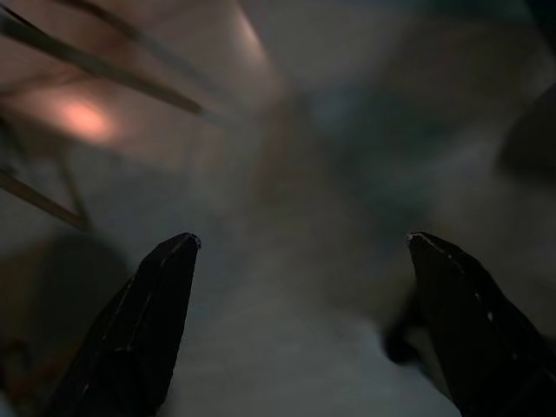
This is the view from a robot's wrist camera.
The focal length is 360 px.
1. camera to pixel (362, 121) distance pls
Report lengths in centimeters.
Roughly 72.6 centimeters.
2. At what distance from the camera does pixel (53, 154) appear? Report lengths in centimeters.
Roughly 80.0 centimeters.
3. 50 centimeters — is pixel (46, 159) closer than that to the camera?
No.
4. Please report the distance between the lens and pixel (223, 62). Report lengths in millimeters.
Roughly 756 millimeters.
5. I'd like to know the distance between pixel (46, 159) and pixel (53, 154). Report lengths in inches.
Roughly 0.8 inches.
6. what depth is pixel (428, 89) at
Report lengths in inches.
Roughly 28.8 inches.
